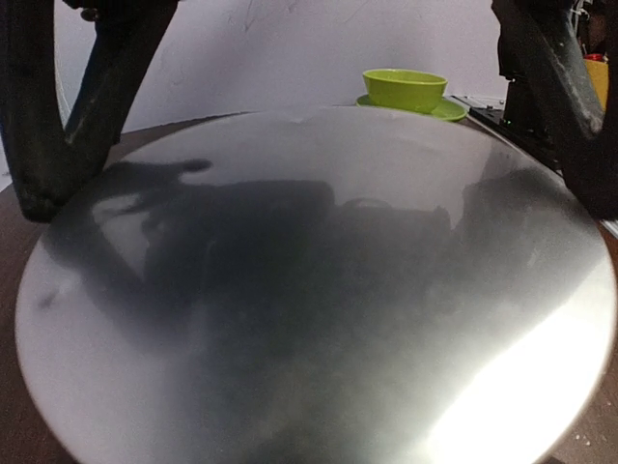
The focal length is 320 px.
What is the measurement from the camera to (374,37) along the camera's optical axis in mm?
461

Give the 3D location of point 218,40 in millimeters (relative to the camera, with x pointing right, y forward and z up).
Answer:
(-159, 442, 326)

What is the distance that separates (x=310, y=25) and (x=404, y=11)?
161 mm

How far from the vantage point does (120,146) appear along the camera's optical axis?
0.40 metres

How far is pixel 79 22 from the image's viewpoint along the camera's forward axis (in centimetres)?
37.1

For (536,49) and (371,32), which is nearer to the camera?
(536,49)

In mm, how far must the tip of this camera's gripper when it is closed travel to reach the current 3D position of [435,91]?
376

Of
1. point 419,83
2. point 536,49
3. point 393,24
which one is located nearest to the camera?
point 536,49

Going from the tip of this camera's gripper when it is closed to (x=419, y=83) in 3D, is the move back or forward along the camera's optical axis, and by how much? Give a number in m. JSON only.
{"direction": "forward", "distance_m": 0.245}

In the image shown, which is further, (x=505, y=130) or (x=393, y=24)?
(x=393, y=24)

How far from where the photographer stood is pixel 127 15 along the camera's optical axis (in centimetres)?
6.6

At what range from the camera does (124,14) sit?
65mm

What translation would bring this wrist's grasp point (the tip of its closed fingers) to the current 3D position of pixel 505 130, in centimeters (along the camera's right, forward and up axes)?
(23.8, 25.6, 19.4)

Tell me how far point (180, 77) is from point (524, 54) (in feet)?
1.80

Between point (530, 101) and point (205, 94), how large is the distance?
1.610 feet

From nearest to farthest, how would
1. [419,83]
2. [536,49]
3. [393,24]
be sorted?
1. [536,49]
2. [419,83]
3. [393,24]

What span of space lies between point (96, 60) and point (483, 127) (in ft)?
1.45

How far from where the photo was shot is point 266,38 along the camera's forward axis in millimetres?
450

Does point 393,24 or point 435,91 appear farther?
point 393,24

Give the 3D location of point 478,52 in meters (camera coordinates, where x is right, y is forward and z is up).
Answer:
(0.300, 0.483, 0.350)

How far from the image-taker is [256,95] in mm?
505

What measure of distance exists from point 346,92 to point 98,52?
0.51 meters

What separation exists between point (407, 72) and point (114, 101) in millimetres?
447

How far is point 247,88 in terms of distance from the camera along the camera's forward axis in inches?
19.54

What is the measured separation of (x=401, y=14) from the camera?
1.442ft

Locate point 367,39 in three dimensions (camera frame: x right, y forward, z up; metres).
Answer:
(0.083, 0.463, 0.335)
